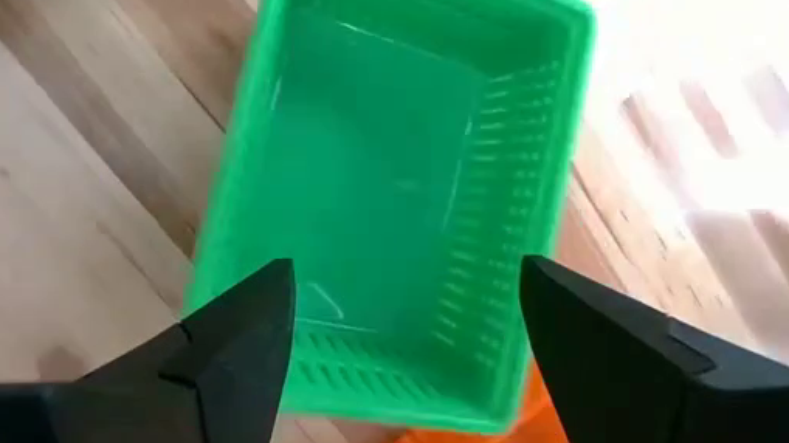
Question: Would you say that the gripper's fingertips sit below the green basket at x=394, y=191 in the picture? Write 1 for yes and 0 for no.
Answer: 1

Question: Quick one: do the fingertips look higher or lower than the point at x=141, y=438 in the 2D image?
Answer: higher

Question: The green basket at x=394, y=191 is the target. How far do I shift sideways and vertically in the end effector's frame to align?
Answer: right: 0.1 inches; down: 1.0 inches

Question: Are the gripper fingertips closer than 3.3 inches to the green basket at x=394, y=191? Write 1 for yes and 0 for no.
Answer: 0

